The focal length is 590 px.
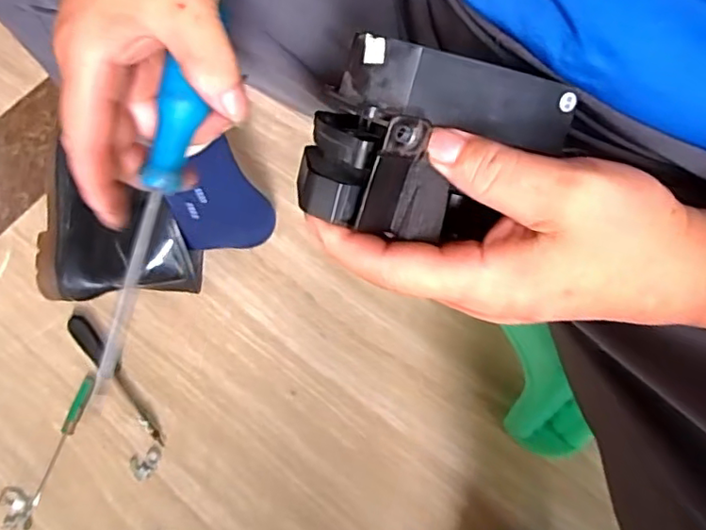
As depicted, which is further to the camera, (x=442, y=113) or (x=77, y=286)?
(x=77, y=286)

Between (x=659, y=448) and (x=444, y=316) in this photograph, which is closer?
(x=659, y=448)

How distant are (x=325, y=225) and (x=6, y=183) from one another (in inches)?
26.28

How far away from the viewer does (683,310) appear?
0.227 meters

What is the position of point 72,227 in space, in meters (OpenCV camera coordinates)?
(-0.302, -0.043, 0.627)

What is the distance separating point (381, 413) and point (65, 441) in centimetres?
31.8

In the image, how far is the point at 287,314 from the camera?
65.3 centimetres

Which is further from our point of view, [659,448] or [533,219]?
[659,448]

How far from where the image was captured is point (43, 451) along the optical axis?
612 millimetres

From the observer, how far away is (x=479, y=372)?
625 millimetres

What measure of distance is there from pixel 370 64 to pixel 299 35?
0.472 feet

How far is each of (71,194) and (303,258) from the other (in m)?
0.267

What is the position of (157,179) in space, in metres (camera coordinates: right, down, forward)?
(-0.092, -0.041, 0.272)

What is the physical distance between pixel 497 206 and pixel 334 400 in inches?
17.08

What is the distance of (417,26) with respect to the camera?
337 millimetres

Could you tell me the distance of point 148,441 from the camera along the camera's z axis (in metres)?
0.612

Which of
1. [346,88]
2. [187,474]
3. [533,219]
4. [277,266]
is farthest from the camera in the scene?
[277,266]

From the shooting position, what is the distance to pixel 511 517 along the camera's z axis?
22.52 inches

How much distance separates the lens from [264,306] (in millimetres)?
661

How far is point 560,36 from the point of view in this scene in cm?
25.3

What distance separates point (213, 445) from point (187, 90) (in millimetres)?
425

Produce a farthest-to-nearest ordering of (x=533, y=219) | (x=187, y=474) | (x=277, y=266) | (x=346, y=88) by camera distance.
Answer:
(x=277, y=266)
(x=187, y=474)
(x=346, y=88)
(x=533, y=219)

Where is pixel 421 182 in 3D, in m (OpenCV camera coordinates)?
(0.027, -0.033, 0.231)
